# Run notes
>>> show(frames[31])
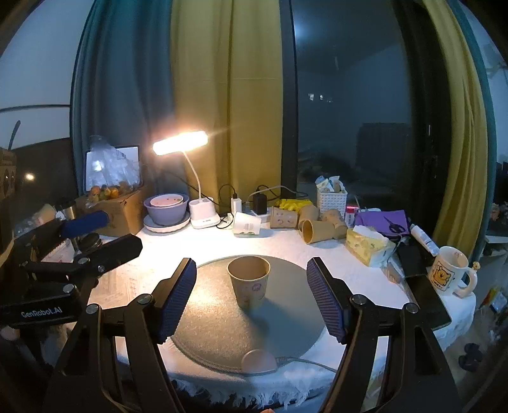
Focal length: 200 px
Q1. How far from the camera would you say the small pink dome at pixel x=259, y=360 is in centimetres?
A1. 21.6

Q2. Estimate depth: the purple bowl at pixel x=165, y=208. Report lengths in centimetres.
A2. 58.3

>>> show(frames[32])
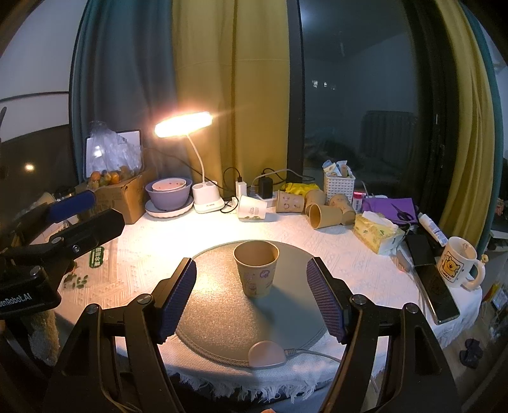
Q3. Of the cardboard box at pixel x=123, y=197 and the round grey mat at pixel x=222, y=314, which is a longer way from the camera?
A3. cardboard box

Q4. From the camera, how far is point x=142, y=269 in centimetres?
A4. 37.2

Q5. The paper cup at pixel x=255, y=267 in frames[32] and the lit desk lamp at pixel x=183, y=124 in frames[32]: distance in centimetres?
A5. 39.8

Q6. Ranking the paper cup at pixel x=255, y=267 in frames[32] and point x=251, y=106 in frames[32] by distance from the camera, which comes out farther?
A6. point x=251, y=106 in frames[32]

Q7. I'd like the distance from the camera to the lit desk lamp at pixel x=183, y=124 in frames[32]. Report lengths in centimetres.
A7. 45.5

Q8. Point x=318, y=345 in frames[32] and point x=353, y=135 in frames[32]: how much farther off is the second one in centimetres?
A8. 49.4

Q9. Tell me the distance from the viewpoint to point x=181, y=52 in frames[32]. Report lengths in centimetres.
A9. 44.1

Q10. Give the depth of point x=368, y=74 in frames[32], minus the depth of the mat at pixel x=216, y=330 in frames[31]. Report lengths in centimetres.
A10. 32.4

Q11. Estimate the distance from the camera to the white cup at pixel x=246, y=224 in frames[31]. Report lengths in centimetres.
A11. 58.4

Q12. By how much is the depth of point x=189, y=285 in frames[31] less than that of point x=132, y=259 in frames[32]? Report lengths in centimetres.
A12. 29.7

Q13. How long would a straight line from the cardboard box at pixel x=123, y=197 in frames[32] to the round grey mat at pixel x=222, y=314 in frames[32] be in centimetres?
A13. 45.1

